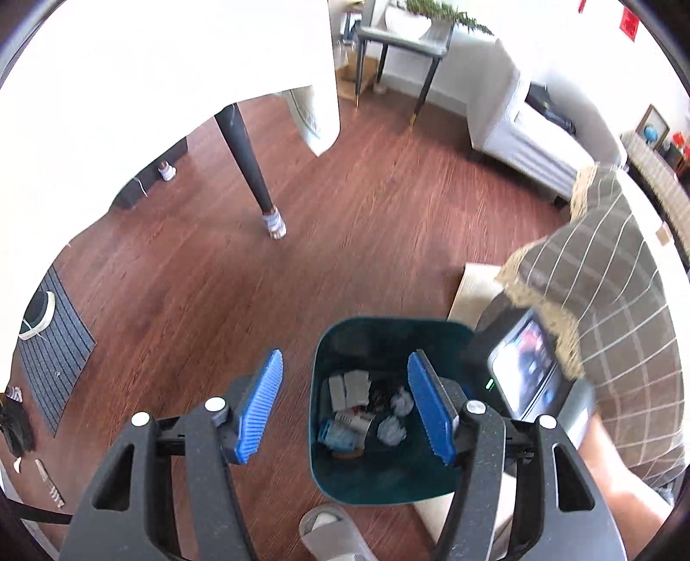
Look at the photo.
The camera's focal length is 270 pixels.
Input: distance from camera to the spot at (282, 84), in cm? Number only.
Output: 26.0
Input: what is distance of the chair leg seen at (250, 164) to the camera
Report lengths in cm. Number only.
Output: 46.1
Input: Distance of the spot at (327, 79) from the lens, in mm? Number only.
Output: 316
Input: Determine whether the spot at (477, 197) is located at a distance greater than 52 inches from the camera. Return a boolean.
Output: false
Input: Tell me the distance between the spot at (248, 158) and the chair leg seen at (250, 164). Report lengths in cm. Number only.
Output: 1.6
